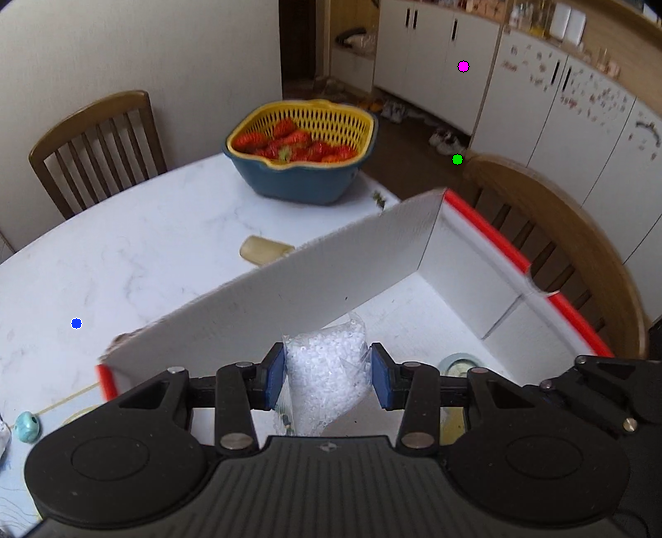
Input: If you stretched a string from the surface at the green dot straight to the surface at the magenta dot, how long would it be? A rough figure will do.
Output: 638 millimeters
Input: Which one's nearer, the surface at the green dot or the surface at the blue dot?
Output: the surface at the blue dot
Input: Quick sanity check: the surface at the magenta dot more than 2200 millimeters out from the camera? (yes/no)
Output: no
